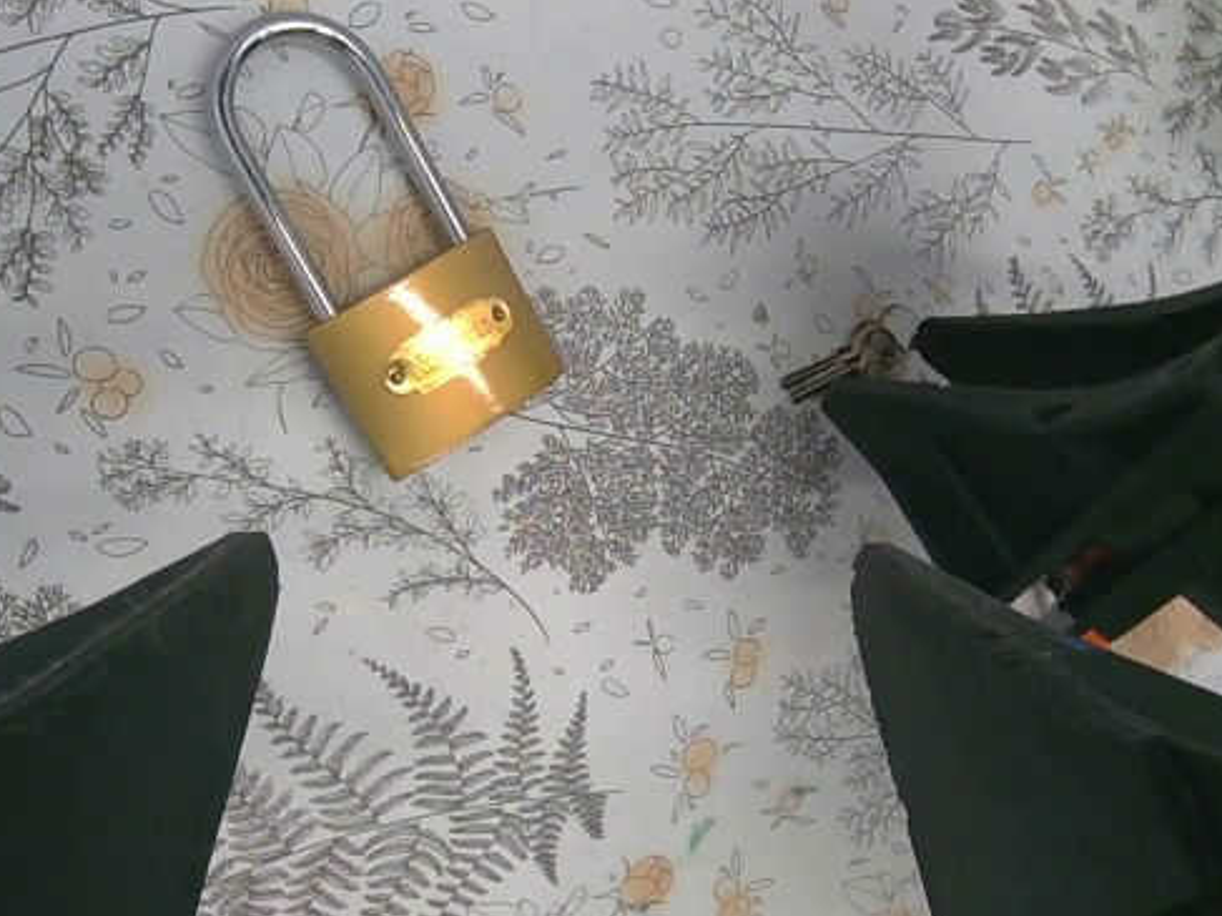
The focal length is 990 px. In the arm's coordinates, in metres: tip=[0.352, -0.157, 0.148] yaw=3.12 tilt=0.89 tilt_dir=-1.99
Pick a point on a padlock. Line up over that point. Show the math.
Padlock: pixel (442, 352)
Spot straight below the gripper: (361, 476)
Offset right in the image ~ 0.017 m
Offset up in the image ~ 0.033 m
Image right, in the arm's axes = (cos(yaw), sin(yaw)) = (cos(3.12), sin(3.12)) = (-1.000, 0.022)
Image up, in the arm's axes = (-sin(yaw), cos(yaw)) = (-0.022, -1.000)
Move = offset right * image right + offset up * image up = 0.017 * (-1.000, 0.022) + 0.033 * (-0.022, -1.000) = (-0.018, -0.033) m
Goal = tip + move = (0.352, -0.157) + (-0.018, -0.033) = (0.334, -0.190) m
Distance to move = sqrt((-0.018)**2 + (-0.033)**2) = 0.038 m
Lined up before moving (within 0.02 m)? 0.038 >= 0.02, so no
